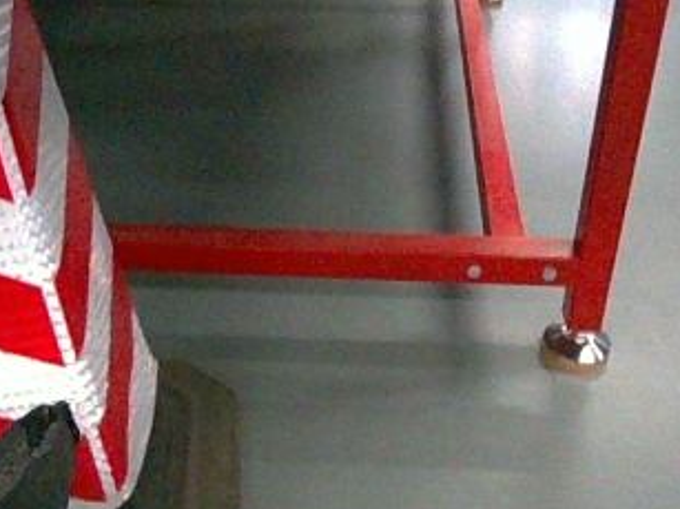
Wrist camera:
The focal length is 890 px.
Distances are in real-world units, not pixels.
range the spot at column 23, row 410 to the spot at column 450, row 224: 76.2 centimetres.
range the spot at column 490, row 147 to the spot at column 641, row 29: 39.7 centimetres.
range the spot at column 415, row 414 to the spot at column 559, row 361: 18.8 centimetres.
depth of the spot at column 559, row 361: 102.4 centimetres.
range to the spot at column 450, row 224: 129.4 centimetres.
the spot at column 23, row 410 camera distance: 66.4 centimetres.
